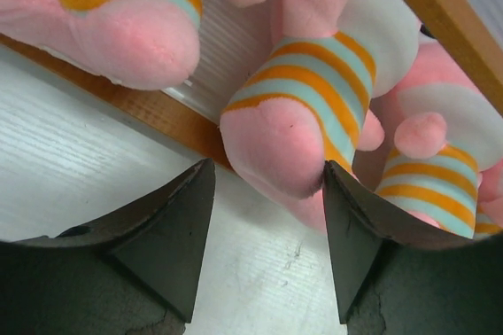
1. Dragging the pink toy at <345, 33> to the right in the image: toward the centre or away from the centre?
away from the centre
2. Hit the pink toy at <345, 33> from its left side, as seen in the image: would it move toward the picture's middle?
no
